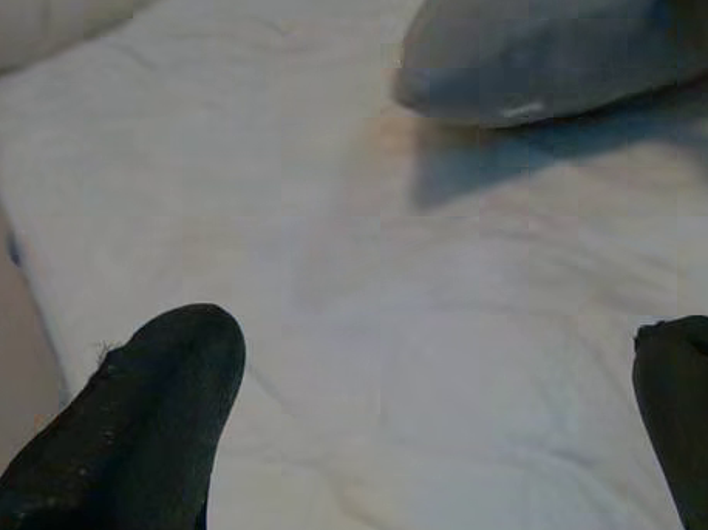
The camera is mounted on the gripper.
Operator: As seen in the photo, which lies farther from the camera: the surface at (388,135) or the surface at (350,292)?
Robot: the surface at (388,135)
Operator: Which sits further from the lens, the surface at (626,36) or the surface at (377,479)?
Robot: the surface at (626,36)
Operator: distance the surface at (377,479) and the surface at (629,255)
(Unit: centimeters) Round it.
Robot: 22 cm
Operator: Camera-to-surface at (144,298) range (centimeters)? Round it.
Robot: 52 cm
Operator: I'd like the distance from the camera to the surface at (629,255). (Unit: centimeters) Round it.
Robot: 42 cm
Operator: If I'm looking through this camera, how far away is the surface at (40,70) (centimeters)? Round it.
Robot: 92 cm
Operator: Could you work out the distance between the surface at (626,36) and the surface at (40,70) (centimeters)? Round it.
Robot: 81 cm
